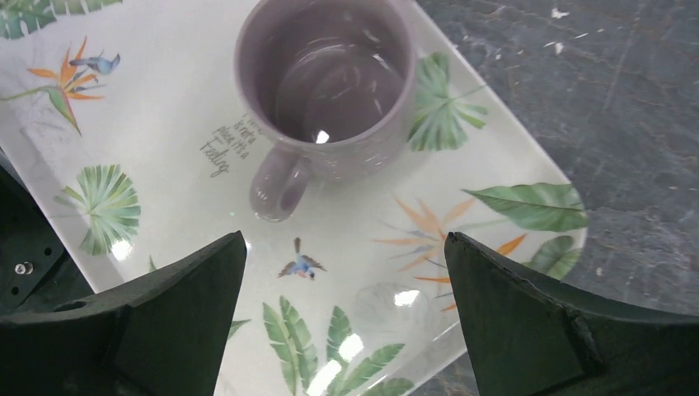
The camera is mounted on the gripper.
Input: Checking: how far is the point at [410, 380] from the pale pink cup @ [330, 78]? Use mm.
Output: roughly 216 millimetres
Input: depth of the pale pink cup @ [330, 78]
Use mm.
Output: Depth: 244 millimetres.
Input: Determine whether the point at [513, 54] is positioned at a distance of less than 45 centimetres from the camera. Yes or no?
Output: yes
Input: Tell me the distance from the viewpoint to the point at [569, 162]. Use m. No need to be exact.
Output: It's roughly 0.25 metres from the lens.
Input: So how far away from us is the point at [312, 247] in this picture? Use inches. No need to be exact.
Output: It's roughly 10 inches from the lens.
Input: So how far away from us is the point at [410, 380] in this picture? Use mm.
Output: Maybe 247 millimetres.
